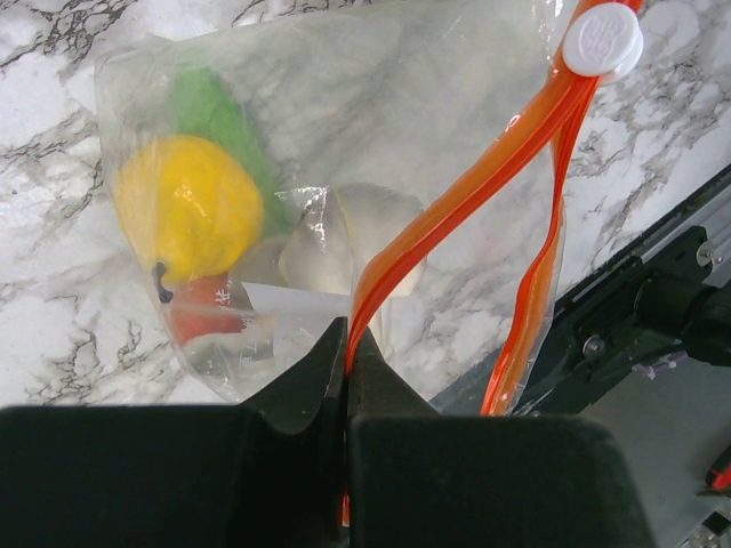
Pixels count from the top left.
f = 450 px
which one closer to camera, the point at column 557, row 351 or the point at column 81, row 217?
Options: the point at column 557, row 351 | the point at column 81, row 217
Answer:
the point at column 81, row 217
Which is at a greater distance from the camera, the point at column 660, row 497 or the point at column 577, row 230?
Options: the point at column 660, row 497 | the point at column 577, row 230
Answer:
the point at column 660, row 497
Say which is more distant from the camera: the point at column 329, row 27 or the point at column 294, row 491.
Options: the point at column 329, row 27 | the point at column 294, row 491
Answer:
the point at column 329, row 27
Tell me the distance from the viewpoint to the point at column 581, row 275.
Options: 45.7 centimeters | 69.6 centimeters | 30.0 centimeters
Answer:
45.7 centimeters
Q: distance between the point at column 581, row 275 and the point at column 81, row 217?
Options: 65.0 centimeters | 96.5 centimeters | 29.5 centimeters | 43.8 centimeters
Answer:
43.8 centimeters
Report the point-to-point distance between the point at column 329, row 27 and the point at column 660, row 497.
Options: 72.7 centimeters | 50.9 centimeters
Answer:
72.7 centimeters
